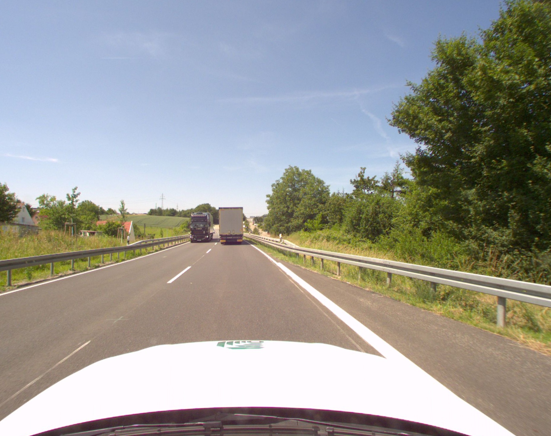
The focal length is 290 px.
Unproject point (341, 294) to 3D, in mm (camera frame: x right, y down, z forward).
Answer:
(1513, 1821, 7158)

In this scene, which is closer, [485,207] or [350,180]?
[485,207]

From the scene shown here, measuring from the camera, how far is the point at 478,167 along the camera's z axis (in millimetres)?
9693

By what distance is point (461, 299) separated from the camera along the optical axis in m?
6.82

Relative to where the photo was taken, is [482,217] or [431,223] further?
[431,223]

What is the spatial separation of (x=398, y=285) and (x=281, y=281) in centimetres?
320

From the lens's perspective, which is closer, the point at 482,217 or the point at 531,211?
the point at 531,211

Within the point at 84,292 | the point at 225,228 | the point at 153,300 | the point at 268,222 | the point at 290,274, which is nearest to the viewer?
the point at 153,300

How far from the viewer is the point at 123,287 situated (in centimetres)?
774

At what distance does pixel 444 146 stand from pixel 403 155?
1664 mm

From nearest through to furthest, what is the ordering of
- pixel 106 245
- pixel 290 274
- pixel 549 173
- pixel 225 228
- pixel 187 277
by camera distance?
1. pixel 549 173
2. pixel 187 277
3. pixel 290 274
4. pixel 106 245
5. pixel 225 228

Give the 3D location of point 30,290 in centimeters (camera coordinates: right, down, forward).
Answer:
(-683, 199, 711)

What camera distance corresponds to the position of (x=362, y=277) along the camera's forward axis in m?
8.76

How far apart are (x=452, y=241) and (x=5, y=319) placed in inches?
510

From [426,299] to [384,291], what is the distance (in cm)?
113

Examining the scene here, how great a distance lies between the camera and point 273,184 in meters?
49.4

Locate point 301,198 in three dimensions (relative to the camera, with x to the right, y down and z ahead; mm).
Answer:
(3740, -2956, 47655)

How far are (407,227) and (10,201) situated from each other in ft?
119

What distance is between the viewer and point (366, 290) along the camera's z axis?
25.8 ft

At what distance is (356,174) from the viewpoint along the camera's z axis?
39354mm

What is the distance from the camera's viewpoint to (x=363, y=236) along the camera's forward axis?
28807 millimetres

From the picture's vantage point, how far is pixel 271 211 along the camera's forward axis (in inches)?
1851

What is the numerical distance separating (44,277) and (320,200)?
130 feet
